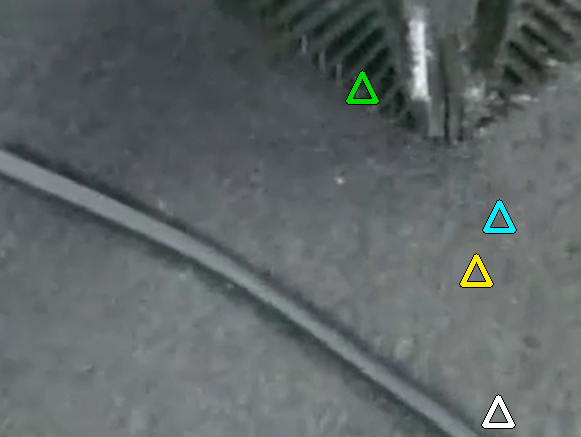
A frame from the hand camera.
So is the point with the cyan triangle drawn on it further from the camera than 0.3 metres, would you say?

No

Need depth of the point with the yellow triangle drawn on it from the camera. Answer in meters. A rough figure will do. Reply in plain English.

Estimated at 0.11 metres.

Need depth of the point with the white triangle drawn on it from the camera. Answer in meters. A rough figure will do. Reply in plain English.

0.10 metres.

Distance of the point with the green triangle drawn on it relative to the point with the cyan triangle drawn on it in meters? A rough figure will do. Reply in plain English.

0.03 metres or so.

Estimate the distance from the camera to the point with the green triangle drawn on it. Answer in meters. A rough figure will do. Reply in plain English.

Estimated at 0.11 metres.

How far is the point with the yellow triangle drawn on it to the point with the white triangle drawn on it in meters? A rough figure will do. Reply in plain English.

They're about 0.02 metres apart.

